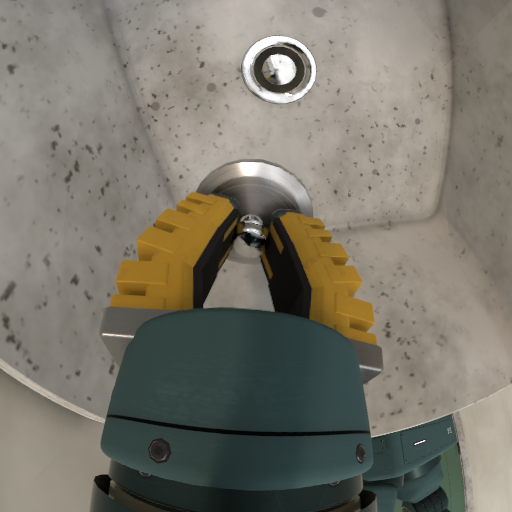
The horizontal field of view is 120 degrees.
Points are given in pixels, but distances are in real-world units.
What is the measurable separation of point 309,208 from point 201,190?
0.187 ft

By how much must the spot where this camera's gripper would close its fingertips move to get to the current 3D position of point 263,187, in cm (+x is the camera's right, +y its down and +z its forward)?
(0.7, -2.6, -0.2)

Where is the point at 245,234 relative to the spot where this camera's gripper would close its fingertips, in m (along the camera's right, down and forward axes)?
(-0.002, -0.003, -0.006)

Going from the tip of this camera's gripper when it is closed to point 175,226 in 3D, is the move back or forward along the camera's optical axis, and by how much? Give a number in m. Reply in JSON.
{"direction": "back", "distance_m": 0.031}

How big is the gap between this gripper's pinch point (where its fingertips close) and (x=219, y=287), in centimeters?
24.9

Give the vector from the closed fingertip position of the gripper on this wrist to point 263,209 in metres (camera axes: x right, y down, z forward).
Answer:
(0.007, -0.016, 0.006)

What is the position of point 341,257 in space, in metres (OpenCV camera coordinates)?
(0.035, 0.001, 0.096)

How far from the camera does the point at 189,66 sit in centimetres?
23.0

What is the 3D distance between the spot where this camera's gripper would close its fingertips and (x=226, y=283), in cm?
24.9

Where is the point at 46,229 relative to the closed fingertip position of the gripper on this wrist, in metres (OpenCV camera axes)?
(-0.162, -0.014, 0.025)

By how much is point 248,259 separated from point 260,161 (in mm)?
61

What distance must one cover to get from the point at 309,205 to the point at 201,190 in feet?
0.18

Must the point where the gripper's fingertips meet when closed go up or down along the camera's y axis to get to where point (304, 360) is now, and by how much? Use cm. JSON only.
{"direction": "down", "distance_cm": 2.6}

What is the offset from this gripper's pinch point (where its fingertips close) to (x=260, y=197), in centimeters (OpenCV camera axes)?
(0.5, -2.2, 0.1)

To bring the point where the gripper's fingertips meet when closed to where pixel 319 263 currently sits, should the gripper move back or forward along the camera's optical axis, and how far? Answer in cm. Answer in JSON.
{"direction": "back", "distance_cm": 2.8}

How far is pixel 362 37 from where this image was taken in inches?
7.58

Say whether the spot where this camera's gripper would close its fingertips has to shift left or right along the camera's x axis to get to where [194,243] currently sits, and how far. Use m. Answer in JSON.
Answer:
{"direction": "left", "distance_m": 0.018}

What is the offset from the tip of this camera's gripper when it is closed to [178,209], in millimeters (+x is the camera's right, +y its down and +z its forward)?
(-30, -12, -19)

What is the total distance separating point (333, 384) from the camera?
4.0 centimetres

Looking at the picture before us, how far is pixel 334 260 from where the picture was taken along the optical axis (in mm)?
96
